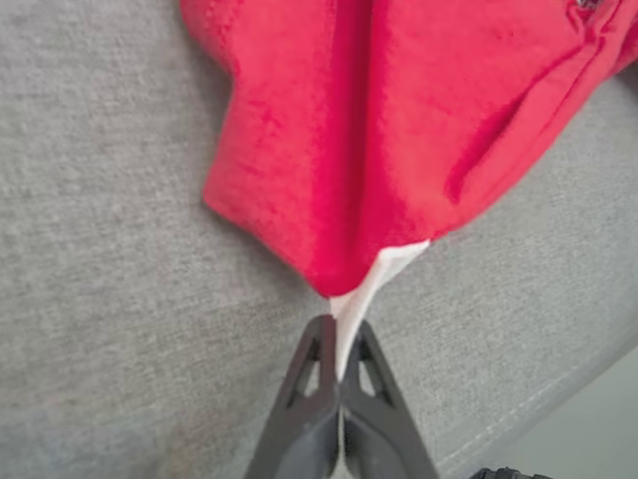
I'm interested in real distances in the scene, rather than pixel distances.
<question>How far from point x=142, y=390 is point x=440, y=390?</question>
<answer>89 mm</answer>
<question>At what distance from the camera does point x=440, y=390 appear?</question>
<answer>149 mm</answer>
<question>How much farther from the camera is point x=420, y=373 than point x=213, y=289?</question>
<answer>26 mm</answer>
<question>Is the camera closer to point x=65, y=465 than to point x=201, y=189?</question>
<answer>Yep</answer>
